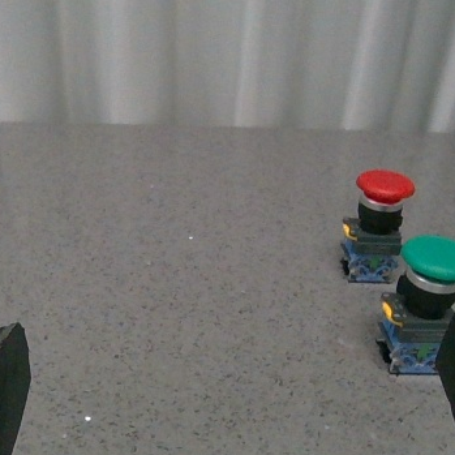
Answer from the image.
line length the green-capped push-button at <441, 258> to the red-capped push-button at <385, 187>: 86 mm.
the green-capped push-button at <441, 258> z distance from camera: 271 mm.
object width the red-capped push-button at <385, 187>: 35 mm.
